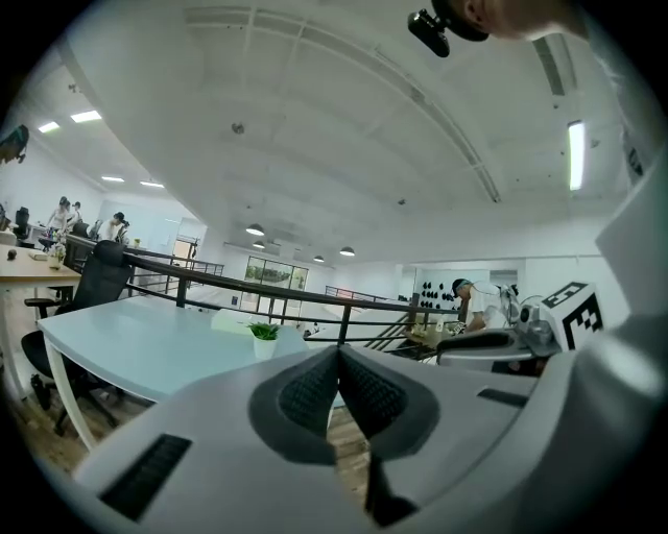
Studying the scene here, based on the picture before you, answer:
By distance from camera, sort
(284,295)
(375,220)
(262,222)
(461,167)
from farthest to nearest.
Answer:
(262,222)
(375,220)
(461,167)
(284,295)

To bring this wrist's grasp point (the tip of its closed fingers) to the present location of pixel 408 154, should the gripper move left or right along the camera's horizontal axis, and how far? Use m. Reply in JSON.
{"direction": "right", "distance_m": 1.369}

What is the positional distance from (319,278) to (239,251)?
4223mm

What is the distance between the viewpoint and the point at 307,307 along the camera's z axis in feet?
27.455

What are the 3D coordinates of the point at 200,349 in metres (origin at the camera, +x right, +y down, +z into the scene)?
(-0.536, 0.332, 0.492)

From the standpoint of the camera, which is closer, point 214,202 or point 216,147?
point 216,147

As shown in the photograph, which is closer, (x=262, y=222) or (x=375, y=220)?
(x=375, y=220)

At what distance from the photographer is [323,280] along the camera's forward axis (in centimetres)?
817.5

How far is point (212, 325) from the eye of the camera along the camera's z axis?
70.4 cm

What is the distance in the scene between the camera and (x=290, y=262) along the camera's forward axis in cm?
756.3

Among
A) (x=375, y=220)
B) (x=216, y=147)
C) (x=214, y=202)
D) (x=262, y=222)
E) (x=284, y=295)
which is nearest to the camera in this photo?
(x=284, y=295)

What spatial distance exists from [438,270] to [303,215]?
537.4cm

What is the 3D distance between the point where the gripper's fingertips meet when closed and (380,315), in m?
3.744

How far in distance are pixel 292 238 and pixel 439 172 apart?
623.1 centimetres

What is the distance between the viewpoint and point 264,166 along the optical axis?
10.862ft

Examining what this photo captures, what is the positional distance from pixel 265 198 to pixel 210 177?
1.927 metres

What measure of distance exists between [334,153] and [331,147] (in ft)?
0.539

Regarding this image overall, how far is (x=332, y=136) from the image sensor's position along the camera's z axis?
230.2 cm

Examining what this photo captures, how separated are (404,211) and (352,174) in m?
1.965

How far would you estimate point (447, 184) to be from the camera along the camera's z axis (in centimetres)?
270.4

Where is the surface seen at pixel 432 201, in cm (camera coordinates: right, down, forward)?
(252.9, -169.6, 343.4)

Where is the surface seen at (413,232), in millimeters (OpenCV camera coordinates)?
(2409, -1090, 4323)

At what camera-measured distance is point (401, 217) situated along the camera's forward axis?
4605mm

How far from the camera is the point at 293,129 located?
7.315ft

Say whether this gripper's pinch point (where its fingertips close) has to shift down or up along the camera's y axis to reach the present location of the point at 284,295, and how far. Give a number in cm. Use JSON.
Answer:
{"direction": "down", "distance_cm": 16.0}

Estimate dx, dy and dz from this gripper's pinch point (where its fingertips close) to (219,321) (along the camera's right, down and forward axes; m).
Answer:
(-0.611, 0.231, 0.609)

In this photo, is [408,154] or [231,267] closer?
[408,154]
